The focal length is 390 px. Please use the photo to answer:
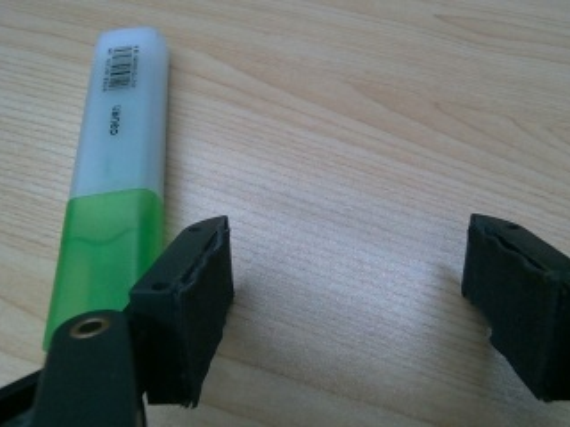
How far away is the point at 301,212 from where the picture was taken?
0.120 metres

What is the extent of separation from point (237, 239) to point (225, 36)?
98 mm

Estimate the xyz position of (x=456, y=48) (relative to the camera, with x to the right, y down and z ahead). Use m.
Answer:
(0.071, -0.068, 0.154)

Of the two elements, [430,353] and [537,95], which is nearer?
[430,353]

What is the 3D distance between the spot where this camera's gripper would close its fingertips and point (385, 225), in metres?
0.014

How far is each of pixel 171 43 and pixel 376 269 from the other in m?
0.128

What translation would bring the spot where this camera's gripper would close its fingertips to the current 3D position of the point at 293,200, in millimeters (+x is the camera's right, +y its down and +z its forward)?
(-15, -11, 11)

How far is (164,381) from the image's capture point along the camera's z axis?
67 mm

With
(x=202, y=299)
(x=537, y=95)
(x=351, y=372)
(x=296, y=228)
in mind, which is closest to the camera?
(x=202, y=299)

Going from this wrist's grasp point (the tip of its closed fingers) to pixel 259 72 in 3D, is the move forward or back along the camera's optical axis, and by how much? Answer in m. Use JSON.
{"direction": "forward", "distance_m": 0.042}

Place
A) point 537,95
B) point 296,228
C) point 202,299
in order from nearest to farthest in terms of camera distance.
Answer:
1. point 202,299
2. point 296,228
3. point 537,95

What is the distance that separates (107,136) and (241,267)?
5.6 cm

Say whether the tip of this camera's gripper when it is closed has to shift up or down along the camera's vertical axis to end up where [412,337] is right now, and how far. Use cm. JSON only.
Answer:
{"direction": "down", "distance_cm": 2.6}

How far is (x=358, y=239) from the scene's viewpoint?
11.4 centimetres

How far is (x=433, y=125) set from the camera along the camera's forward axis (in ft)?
0.439

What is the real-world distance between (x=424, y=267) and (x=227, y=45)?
0.396 feet

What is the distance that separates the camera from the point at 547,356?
61 millimetres

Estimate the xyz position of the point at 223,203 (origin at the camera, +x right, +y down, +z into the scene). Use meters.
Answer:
(-0.019, -0.003, 0.124)

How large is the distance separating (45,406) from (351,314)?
0.071 metres

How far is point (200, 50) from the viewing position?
163 millimetres

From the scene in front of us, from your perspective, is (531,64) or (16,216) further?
(531,64)

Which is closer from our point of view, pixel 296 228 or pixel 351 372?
pixel 351 372

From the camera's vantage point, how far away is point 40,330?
0.350 ft

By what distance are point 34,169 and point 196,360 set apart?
0.338 feet

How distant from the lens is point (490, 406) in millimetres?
88

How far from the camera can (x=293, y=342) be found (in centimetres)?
10.0

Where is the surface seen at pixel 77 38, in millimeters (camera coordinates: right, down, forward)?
(-88, -75, 171)
